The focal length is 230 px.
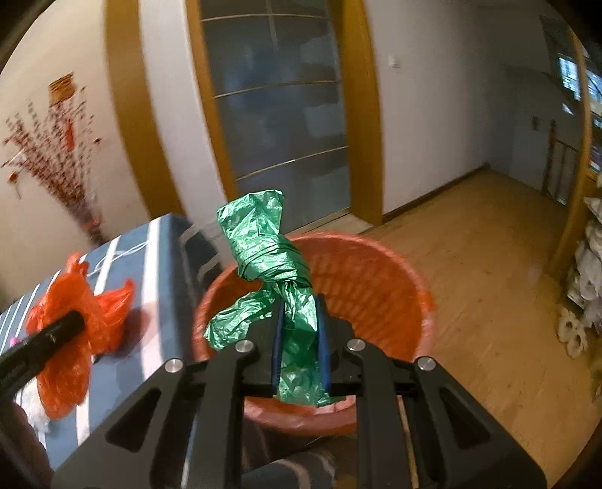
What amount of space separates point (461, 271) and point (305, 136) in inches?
50.69

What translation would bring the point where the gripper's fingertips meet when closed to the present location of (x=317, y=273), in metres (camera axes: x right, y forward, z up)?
(0.028, 0.251, -0.008)

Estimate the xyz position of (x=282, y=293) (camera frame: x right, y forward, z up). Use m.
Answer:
(-0.009, 0.118, -0.024)

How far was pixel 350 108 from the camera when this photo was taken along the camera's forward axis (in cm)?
130.2

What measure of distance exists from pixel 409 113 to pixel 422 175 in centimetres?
55.9

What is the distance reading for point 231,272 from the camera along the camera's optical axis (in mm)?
313

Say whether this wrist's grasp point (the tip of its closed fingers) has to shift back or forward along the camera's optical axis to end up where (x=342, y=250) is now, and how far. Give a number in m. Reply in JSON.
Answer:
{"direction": "forward", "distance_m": 0.216}

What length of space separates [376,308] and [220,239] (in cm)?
90.2

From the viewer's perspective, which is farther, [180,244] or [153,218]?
[153,218]

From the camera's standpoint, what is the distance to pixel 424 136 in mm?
1490

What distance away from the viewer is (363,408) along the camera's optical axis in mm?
51

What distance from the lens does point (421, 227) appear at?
1.57 meters

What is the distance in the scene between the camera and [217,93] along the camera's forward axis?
0.97 m

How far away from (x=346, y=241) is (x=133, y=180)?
89.0cm

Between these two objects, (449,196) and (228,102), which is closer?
(228,102)

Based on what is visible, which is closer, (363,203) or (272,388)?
(272,388)

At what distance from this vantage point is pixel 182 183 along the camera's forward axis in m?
0.86

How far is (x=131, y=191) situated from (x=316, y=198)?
1.19 metres

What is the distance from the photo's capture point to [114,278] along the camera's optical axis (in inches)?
12.88

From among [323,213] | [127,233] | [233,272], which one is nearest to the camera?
[233,272]

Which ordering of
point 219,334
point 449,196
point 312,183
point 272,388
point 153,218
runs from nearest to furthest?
point 272,388 → point 219,334 → point 153,218 → point 312,183 → point 449,196

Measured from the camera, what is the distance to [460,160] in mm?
1930

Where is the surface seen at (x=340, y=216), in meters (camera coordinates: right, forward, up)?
(0.317, 1.793, 0.233)

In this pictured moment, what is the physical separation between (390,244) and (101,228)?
1544 millimetres

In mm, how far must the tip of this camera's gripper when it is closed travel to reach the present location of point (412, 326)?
173

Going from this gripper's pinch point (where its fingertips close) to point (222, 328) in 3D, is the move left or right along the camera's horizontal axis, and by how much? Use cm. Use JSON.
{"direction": "left", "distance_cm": 4.5}

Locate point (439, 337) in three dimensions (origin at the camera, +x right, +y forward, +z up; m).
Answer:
(0.646, 0.866, -0.425)
